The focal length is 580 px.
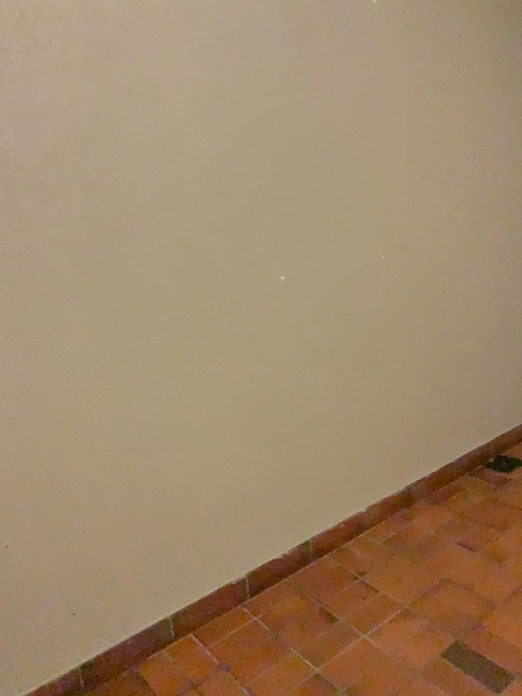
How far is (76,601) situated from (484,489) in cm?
178

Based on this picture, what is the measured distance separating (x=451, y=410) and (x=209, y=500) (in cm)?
131

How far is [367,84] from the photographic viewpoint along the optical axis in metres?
2.03

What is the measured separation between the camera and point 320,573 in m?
2.12

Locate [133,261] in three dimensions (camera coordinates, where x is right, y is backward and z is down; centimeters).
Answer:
(-35, -159, -22)

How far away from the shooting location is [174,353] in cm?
172

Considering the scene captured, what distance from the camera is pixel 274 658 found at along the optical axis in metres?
1.76

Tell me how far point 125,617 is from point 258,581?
0.50 meters

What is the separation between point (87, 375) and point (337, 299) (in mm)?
954

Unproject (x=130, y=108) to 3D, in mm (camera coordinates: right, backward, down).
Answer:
(-342, -1527, -612)

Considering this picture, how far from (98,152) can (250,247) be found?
1.81 ft

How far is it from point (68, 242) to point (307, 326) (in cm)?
89

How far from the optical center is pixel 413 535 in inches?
90.5

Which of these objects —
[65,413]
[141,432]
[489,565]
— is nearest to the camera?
[65,413]

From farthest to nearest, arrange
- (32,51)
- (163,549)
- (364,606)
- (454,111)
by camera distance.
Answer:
(454,111) > (364,606) > (163,549) > (32,51)

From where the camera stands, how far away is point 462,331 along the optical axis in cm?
259

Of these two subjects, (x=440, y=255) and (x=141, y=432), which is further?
(x=440, y=255)

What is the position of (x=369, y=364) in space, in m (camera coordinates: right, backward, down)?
(0.43, -2.26, 0.09)

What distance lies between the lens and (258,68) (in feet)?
5.76

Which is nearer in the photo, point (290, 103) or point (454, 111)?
point (290, 103)

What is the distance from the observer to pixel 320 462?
218 centimetres

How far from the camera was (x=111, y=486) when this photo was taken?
65.3 inches
